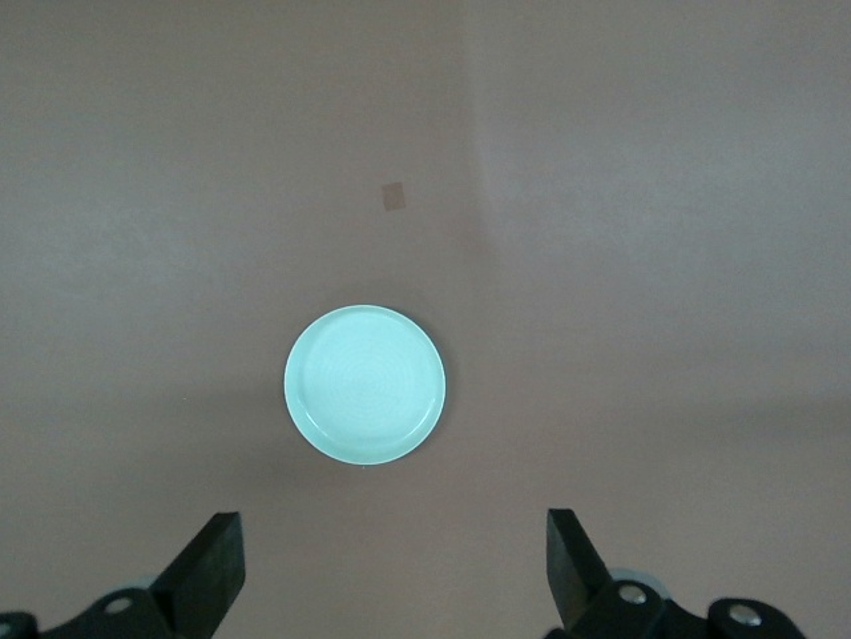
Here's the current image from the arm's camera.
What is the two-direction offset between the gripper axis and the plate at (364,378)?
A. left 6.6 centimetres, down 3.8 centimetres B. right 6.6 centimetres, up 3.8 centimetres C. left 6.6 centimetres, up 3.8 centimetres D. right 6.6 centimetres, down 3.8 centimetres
A
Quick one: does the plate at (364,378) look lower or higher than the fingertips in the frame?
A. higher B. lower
A
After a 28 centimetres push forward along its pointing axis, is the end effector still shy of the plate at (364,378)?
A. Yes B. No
A
